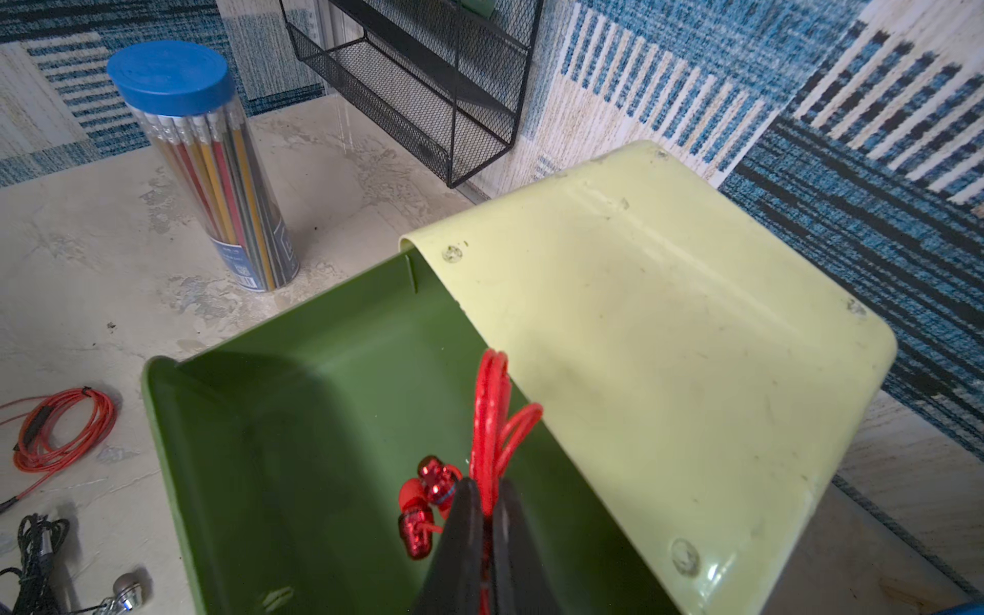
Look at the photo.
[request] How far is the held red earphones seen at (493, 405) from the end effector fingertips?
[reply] Close to 2.8 centimeters.
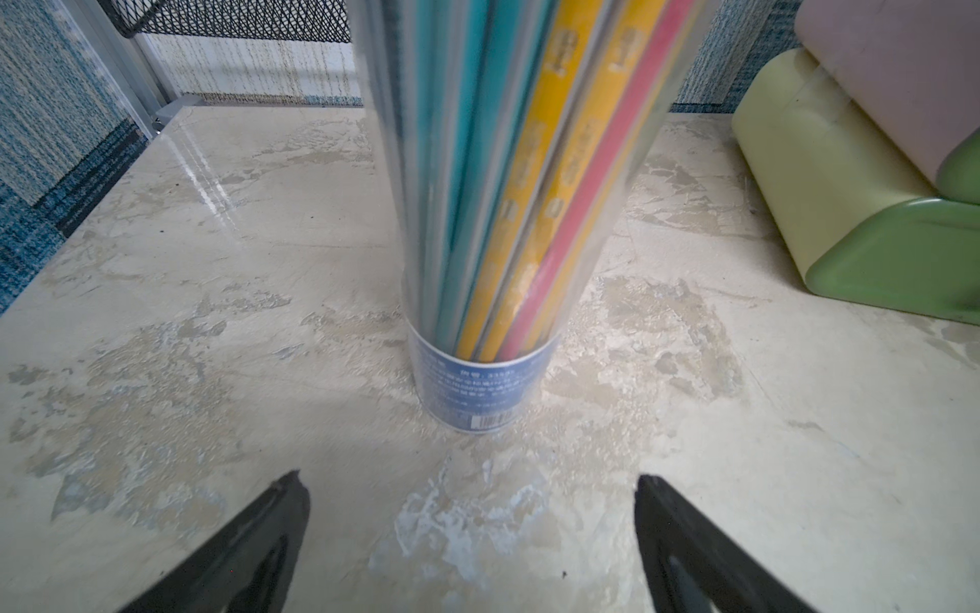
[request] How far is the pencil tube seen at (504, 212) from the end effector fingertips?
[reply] Close to 7.2 centimeters.
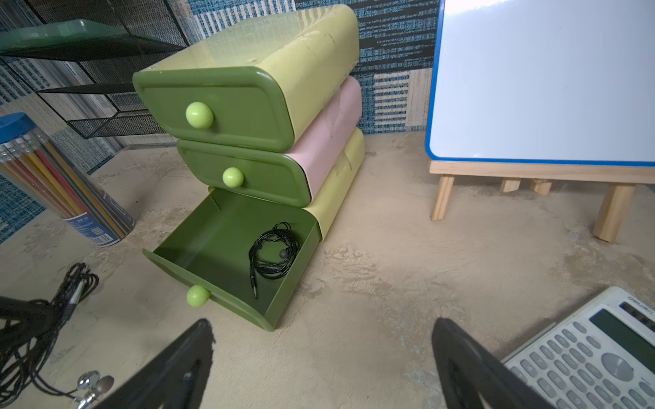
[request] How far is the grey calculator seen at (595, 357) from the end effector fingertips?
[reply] Close to 26.5 centimeters.
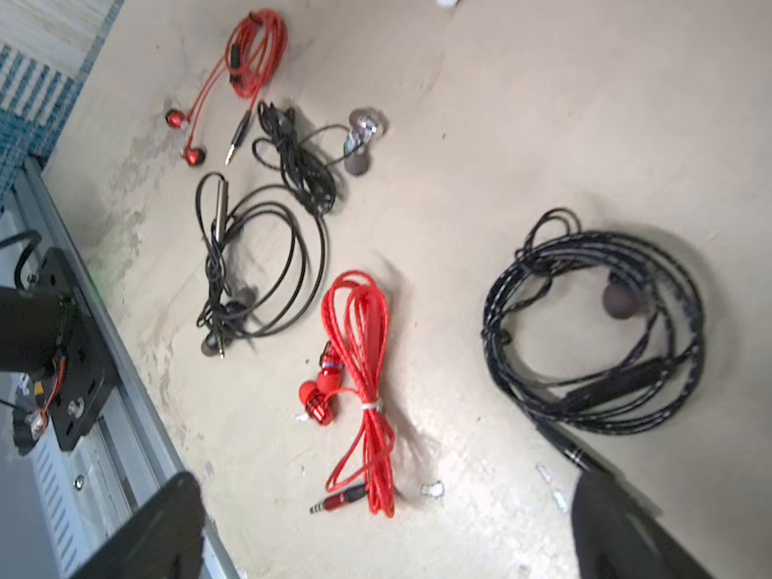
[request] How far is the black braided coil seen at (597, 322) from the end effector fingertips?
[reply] Close to 11.5 centimeters.
